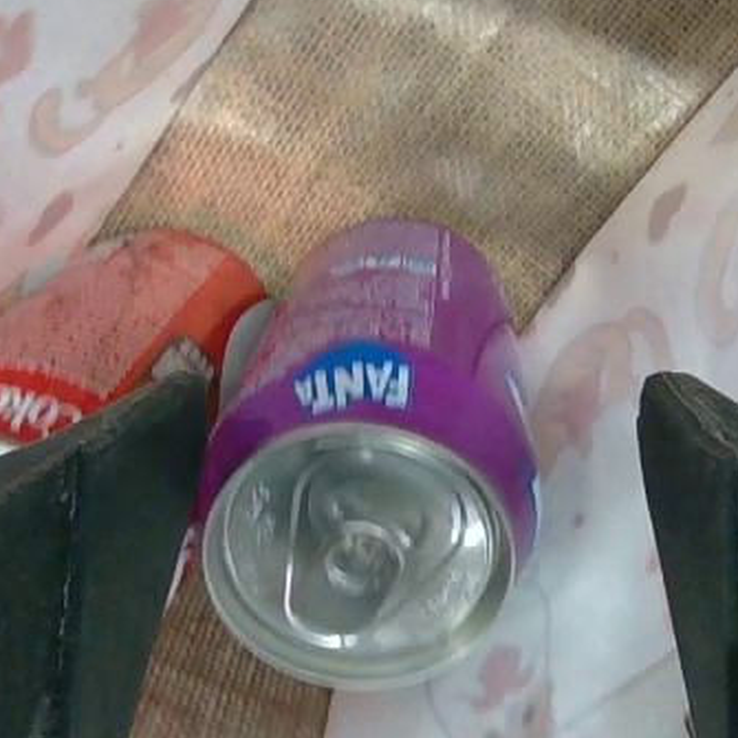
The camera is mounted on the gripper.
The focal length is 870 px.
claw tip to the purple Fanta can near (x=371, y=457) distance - 0.015m
